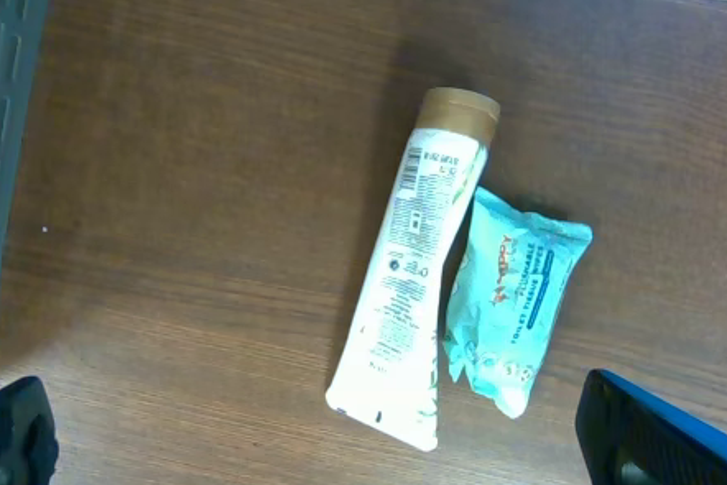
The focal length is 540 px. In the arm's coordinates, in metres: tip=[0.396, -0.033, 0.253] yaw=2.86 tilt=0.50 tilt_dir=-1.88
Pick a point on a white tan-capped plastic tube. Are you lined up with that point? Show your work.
White tan-capped plastic tube: pixel (385, 380)
Where the gripper would land: (312, 281)
Gap right in the image ≈ 0.045 m
Gap up in the image ≈ -0.057 m
Image right, in the arm's axes = (cos(yaw), sin(yaw)) = (cos(2.86), sin(2.86)) = (-0.961, 0.278)
Image up, in the arm's axes = (-sin(yaw), cos(yaw)) = (-0.278, -0.961)
Move = gap right × image right + gap up × image up = 0.045 × (-0.961, 0.278) + (-0.057) × (-0.278, -0.961) = (-0.027, 0.067) m
Target = tip + move = (0.396, -0.033) + (-0.027, 0.067) = (0.369, 0.034) m
Distance to move = √((-0.027)² + 0.067²) = 0.072 m
Lined up (within 0.02 m)? 0.072 ≥ 0.02, so no
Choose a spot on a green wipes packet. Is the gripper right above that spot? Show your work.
Green wipes packet: pixel (527, 247)
Where the gripper would land: (312, 281)
Gap right in the image ≈ 0.128 m
Gap up in the image ≈ 0.025 m
Image right, in the arm's axes = (cos(yaw), sin(yaw)) = (cos(2.86), sin(2.86)) = (-0.961, 0.278)
Image up, in the arm's axes = (-sin(yaw), cos(yaw)) = (-0.278, -0.961)
Move = gap right × image right + gap up × image up = 0.128 × (-0.961, 0.278) + 0.025 × (-0.278, -0.961) = (-0.130, 0.012) m
Target = tip + move = (0.396, -0.033) + (-0.130, 0.012) = (0.266, -0.021) m
Distance to move = √((-0.130)² + 0.012²) = 0.131 m
Lined up (within 0.02 m)? 0.131 ≥ 0.02, so no
